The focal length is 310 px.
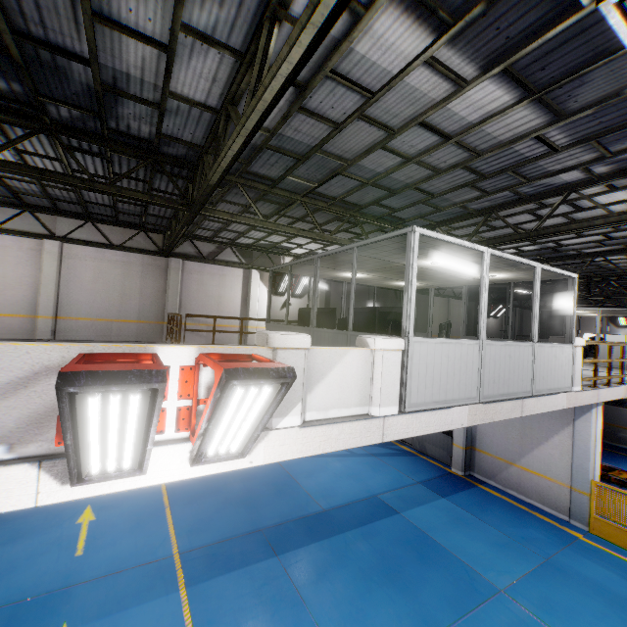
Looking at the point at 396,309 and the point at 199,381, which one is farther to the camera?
the point at 396,309

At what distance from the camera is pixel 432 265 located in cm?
778

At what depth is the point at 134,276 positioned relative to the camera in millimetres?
13617

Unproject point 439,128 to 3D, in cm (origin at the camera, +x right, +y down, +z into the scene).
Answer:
(227, -333, 566)

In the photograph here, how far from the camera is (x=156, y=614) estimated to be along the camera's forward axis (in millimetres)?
5754

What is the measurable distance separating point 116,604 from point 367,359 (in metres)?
6.69

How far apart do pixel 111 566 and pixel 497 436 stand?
39.6ft

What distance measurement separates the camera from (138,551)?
23.8 feet

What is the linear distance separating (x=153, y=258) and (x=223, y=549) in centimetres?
1152

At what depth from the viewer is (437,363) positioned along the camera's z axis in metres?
5.38

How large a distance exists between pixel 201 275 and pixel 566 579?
15.8 meters

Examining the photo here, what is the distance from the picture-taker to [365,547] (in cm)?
785

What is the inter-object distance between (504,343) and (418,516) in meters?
6.15

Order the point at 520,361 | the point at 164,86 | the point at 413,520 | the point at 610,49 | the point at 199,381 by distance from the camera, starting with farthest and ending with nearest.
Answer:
the point at 413,520 → the point at 520,361 → the point at 164,86 → the point at 610,49 → the point at 199,381

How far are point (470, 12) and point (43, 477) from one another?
638 centimetres

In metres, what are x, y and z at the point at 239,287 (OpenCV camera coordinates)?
(-3.77, -1.32, 15.96)

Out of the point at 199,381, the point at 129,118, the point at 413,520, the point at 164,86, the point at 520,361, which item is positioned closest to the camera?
the point at 199,381

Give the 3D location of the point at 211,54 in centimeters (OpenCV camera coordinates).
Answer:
(-143, -362, 438)

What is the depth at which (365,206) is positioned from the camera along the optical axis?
9445mm

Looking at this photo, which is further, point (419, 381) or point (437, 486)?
point (437, 486)

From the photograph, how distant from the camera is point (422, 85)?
4.70 m

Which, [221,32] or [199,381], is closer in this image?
[199,381]

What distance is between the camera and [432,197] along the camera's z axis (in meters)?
8.48
